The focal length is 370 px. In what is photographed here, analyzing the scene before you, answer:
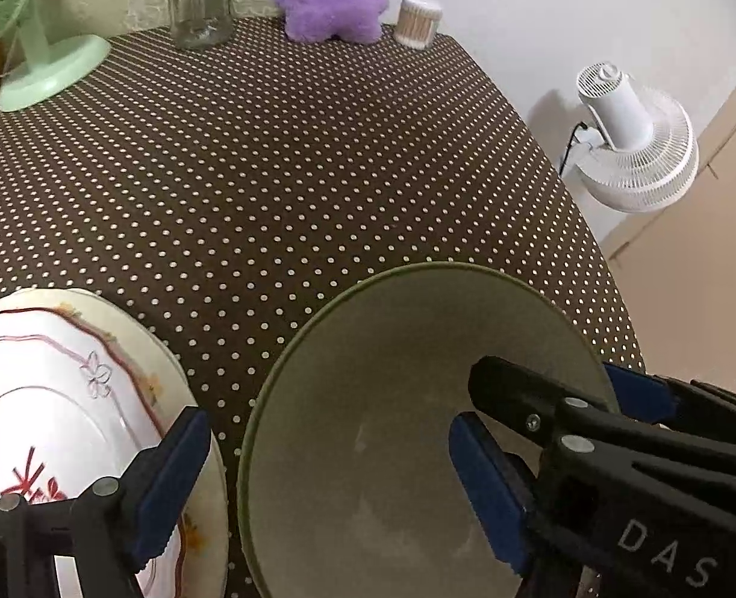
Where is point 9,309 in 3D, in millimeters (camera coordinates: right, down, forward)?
(-178, 3, 120)

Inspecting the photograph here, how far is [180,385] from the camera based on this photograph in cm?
13.4

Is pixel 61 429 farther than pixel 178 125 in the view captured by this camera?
No

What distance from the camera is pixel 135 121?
25.5 centimetres

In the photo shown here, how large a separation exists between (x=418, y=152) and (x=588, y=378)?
0.785 ft

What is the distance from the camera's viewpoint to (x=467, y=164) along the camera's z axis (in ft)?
1.006

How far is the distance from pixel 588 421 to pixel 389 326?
0.064 m

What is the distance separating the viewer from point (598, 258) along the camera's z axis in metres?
0.297

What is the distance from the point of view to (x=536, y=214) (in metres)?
0.298

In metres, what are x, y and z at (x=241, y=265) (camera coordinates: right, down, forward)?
(-0.075, -0.021, 0.212)

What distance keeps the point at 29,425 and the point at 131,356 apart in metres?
0.073

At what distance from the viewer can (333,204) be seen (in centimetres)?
24.8

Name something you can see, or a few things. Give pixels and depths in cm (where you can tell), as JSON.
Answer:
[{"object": "green-rimmed bowl", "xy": [384, 471]}, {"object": "white floral plate", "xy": [41, 435], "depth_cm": 11.5}, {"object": "white fan", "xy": [637, 146]}, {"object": "cotton-swab tub", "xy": [417, 23], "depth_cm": 38.0}]

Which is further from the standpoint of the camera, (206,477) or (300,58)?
(300,58)

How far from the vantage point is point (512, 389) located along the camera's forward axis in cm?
10.7

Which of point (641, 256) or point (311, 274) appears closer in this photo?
point (311, 274)

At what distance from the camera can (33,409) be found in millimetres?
117

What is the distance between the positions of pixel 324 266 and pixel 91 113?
293mm
